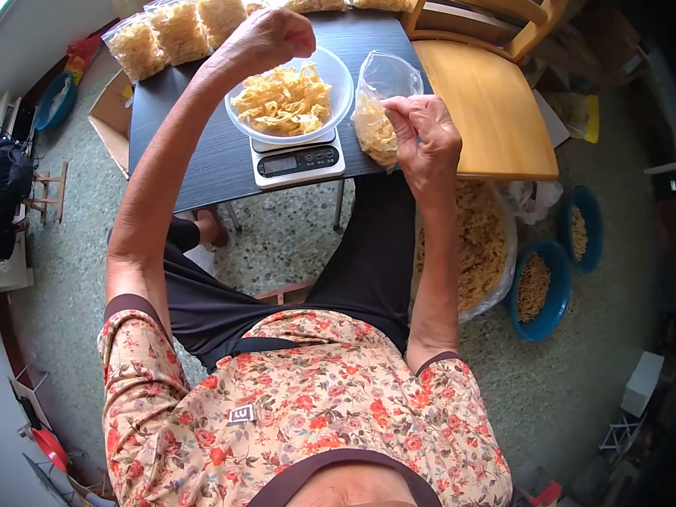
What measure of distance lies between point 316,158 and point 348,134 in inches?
2.87

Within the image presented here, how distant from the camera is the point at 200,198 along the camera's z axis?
373 mm

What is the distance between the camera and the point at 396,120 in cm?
25.4

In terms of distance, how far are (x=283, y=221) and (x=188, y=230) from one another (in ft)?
1.09

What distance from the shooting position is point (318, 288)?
1.706ft

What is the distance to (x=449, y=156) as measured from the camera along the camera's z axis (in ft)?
0.77

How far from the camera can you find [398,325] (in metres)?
0.46

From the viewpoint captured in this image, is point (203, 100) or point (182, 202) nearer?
point (203, 100)

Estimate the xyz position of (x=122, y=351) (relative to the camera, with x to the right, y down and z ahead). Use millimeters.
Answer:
(-167, 81, 146)

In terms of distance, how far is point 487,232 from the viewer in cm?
79.4

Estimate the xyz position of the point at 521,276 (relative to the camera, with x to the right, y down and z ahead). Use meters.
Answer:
(0.776, 0.098, 0.914)

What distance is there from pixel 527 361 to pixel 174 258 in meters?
1.59

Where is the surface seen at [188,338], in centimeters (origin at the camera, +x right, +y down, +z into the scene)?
(-28.3, 16.7, 43.0)

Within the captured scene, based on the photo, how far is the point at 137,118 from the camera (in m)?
0.36

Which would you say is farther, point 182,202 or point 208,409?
point 182,202

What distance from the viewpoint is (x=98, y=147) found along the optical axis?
2.850ft

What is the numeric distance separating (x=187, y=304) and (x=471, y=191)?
85.9cm

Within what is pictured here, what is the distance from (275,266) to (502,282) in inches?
30.07

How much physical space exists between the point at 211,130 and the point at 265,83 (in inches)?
5.29

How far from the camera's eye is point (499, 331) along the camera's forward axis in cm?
101.1
